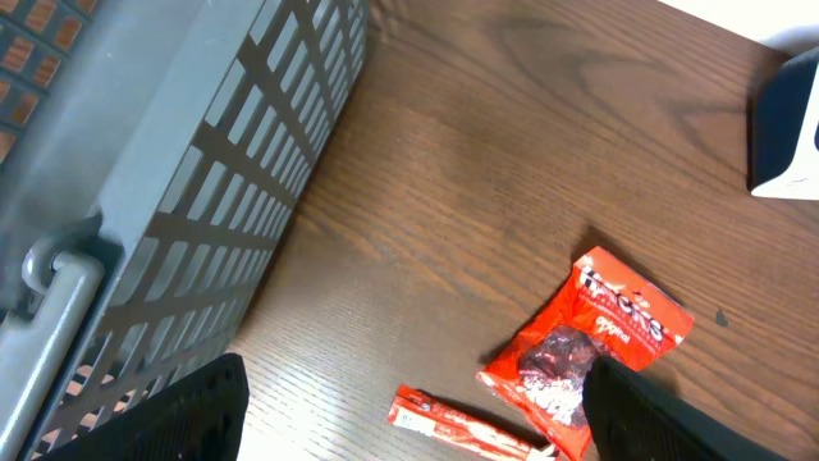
From the wrist camera's point of view, how high or low is the grey plastic basket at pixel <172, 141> relative to the gripper's aim?
Answer: 4.3 cm up.
How big is the gap between the gripper tips and the red snack bag at pixel <609, 315>?
Answer: 30.5 cm.
How much distance separates the camera from the grey plastic basket?
Answer: 11.9 cm.
Figure out whether the grey plastic basket lies left or right of the hand.
Answer: Left.
